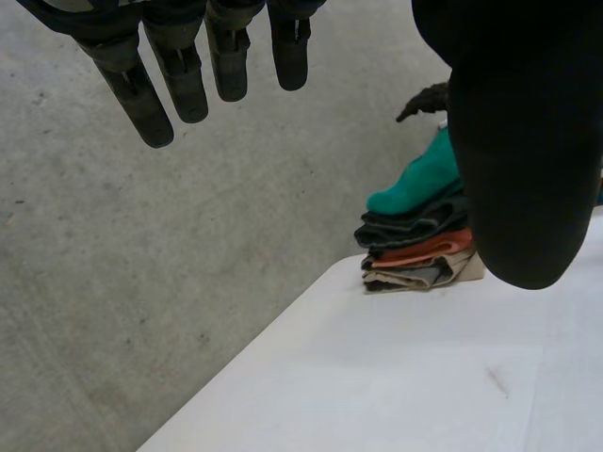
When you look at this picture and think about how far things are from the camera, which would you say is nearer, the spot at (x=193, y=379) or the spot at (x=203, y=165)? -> the spot at (x=193, y=379)
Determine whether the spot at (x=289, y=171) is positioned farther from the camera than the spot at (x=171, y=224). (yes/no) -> yes
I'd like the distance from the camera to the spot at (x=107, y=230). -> 63.0 centimeters
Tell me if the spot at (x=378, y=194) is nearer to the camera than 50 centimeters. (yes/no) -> no
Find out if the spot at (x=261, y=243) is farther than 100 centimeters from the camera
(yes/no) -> no
